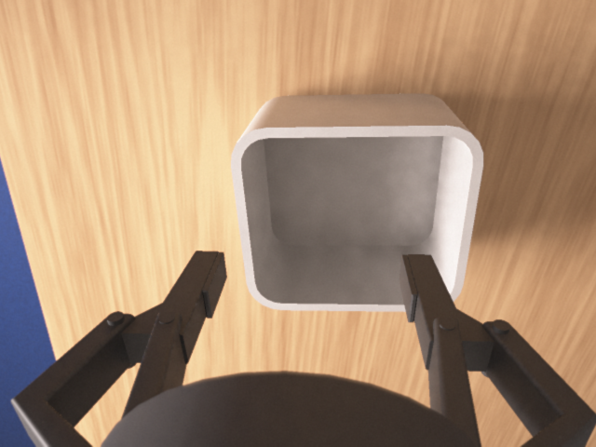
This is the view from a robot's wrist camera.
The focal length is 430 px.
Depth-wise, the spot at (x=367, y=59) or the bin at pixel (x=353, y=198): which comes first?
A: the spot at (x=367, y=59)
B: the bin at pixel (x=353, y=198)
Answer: A: the spot at (x=367, y=59)
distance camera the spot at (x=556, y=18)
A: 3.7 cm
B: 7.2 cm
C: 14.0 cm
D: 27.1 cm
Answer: D: 27.1 cm
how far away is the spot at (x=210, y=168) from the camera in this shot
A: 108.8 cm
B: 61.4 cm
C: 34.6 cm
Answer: C: 34.6 cm
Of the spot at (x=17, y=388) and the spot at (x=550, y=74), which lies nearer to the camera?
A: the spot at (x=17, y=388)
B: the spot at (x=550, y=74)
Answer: B: the spot at (x=550, y=74)
